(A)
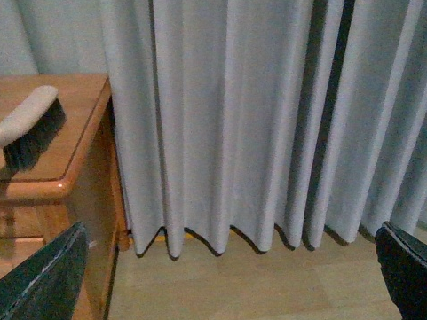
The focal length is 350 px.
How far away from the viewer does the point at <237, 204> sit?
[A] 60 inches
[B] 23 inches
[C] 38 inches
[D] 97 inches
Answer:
[C]
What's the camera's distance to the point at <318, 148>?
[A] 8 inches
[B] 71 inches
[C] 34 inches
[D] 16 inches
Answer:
[C]
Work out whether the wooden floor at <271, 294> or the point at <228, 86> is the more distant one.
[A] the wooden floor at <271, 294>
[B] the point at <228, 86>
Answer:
[A]
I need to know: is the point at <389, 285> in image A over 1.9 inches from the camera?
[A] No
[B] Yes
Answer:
[B]
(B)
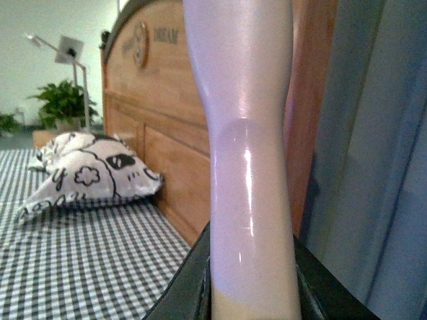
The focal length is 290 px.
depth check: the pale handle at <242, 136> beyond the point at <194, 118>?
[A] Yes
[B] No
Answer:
[B]
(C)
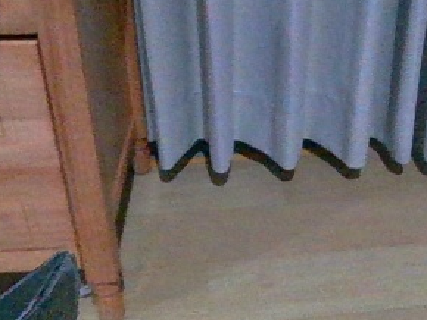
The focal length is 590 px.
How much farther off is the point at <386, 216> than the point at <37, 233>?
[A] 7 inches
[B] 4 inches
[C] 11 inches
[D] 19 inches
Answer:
[C]
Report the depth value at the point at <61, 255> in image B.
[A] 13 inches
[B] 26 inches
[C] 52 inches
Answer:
[B]
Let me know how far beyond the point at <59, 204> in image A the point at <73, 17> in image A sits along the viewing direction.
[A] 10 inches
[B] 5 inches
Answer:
[A]
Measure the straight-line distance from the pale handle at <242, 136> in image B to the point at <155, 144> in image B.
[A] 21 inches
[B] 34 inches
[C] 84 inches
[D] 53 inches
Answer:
[B]
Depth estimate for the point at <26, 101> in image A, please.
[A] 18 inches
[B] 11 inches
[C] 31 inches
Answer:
[A]
